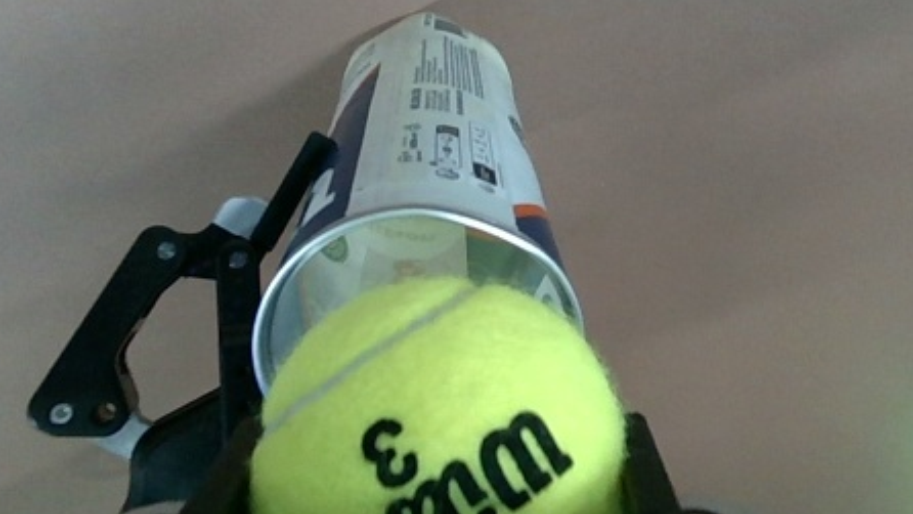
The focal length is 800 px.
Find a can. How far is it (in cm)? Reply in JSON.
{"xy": [430, 189], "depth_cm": 18.4}
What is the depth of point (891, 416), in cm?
49.2
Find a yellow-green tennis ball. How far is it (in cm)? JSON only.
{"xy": [439, 461], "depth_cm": 11.8}
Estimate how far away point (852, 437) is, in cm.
49.7
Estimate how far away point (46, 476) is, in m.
0.46
